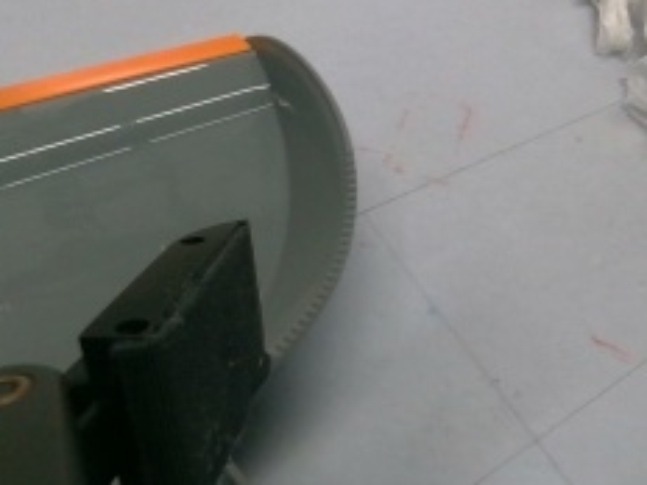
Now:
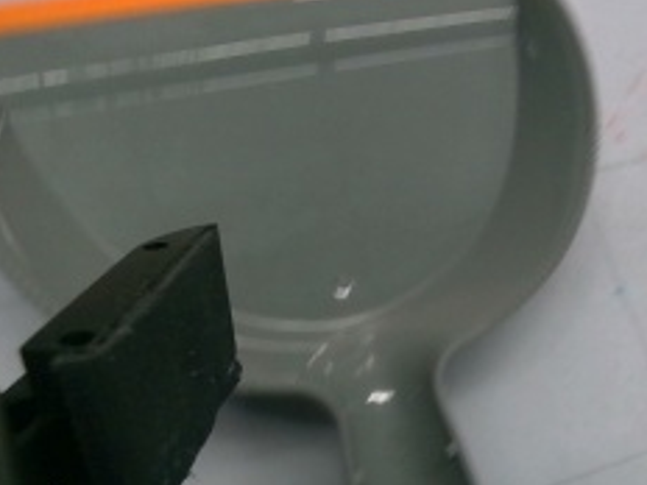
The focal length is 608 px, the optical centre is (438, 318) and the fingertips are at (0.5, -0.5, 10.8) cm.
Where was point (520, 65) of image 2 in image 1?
[280, 119]
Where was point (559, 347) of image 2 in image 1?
[382, 381]
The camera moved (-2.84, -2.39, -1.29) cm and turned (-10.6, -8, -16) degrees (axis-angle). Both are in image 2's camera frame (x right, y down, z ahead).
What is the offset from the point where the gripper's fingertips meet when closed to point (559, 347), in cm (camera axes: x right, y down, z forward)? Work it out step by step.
Match in image 1: (382, 381)
Lens distortion: small
With the camera's turn undone = (382, 381) rotated by (10.6, 8, 16) degrees = (467, 263)
Shift in x = 467 - 559 = -92 px
Pixels from centre = 467 - 438 = 29 px
Depth = (focal length * move right - pixels from centre * move ahead) / shift = (608 * (-2.84) - 29 * (-1.29)) / (-92) = (-1726.72 - (-37.41)) / (-92) = -1689.31 / (-92) = 18.4 cm
Right of the camera = (x - centre x) * depth / focal length = (559 - 438) * 18.4 / 608 = 3.7 cm
Down from the camera = (y - centre y) * depth / focal length = (347 - 318) * 18.4 / 608 = 0.9 cm
From the fingertips = (right, down, depth) - fingertips = (3.7, 0.9, 18.4) - (0.5, -0.5, 10.8) = (3.2, 1.4, 7.6) cm
Between the fingers? no
